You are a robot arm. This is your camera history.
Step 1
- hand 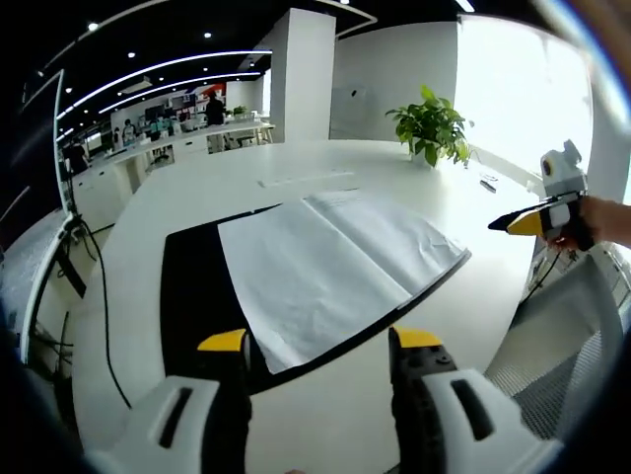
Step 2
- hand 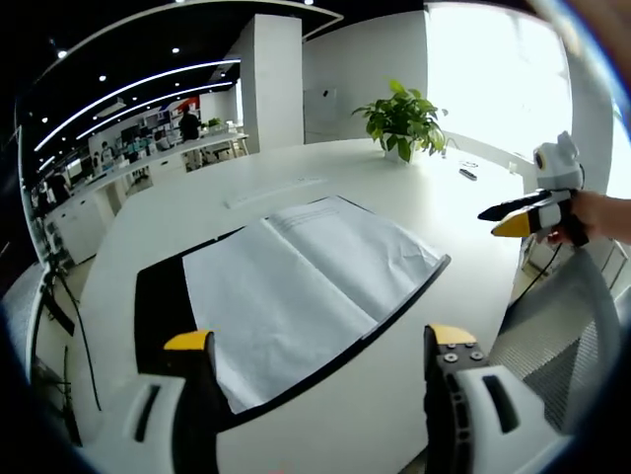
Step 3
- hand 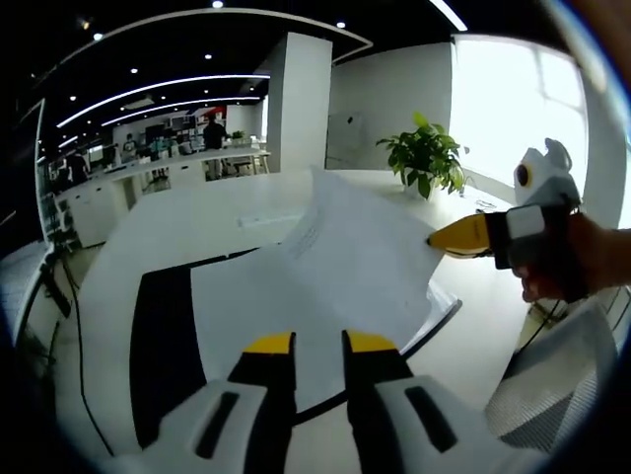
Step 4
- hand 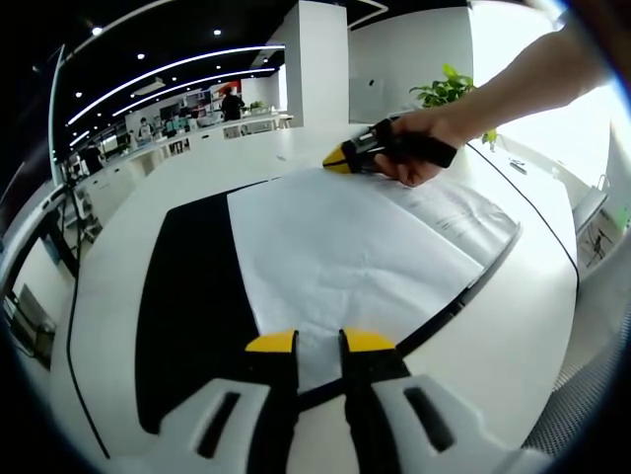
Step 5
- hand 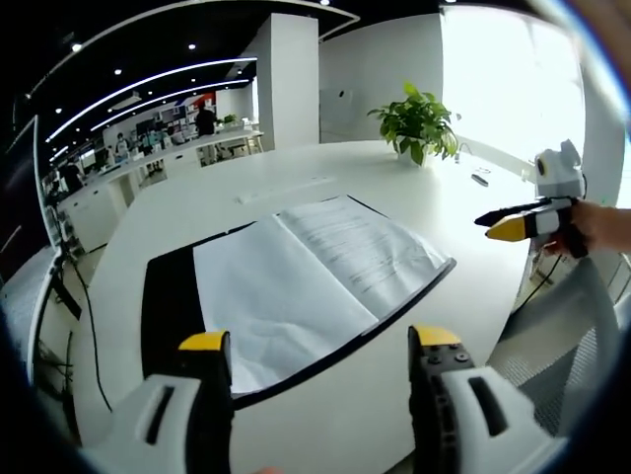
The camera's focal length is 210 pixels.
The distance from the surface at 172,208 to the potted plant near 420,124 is 92.2cm.
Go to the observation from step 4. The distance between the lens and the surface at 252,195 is 29.2cm.
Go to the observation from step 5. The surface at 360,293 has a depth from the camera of 25.4cm.
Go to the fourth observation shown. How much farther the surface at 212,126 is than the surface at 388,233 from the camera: 198.3cm.
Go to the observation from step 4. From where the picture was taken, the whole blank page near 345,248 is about 18.4cm away.
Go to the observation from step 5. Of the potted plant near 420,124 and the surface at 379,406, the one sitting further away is the potted plant near 420,124.
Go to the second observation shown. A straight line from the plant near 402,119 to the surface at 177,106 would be 692.0cm long.
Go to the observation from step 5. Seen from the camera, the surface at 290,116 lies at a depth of 253.4cm.
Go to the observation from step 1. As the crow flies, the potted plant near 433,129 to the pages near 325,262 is 76.2cm.
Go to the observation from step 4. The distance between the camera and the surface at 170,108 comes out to 354.4cm.
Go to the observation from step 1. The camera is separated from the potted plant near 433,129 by 67.1cm.
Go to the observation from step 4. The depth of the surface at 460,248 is 16.7cm.
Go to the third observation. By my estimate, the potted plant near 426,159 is 69.8cm from the camera.
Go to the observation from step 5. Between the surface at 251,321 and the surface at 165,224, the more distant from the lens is the surface at 165,224.
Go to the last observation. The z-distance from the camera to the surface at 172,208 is 51.3cm.
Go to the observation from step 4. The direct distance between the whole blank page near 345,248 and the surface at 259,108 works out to 486.9cm.
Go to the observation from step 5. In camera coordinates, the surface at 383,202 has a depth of 49.0cm.
